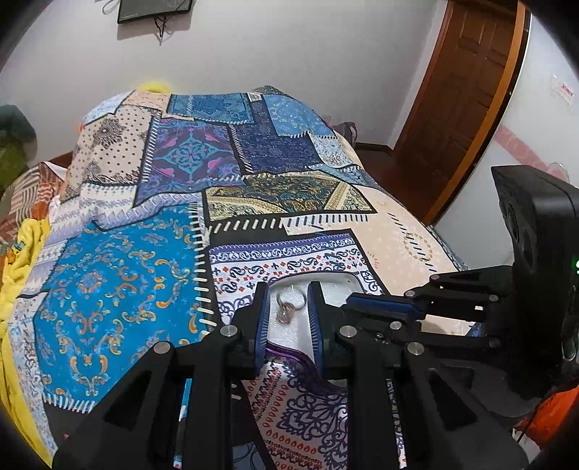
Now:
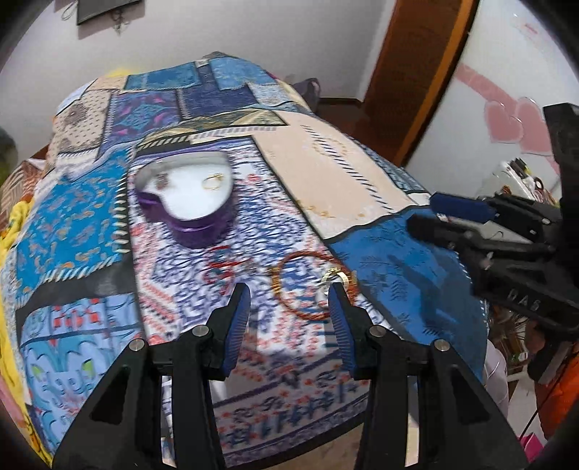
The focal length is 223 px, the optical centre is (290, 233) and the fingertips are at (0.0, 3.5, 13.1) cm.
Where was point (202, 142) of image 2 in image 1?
[300, 235]
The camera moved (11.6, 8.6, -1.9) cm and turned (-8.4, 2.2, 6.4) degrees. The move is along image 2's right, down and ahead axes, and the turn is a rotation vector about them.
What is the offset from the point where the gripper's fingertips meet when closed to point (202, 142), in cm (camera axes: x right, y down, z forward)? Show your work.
Match in image 1: (300, 235)
Lens distortion: too large to triangulate
Estimated depth ~ 26.2 cm
Right of the camera ~ -11.6 cm
Down from the camera ~ -12.0 cm
From the fingertips = (right, down, depth) - fingertips = (-11.6, -12.0, 26.2) - (0.0, 3.5, 13.1) = (-11.6, -15.5, 13.1) cm
Between the fingers? no
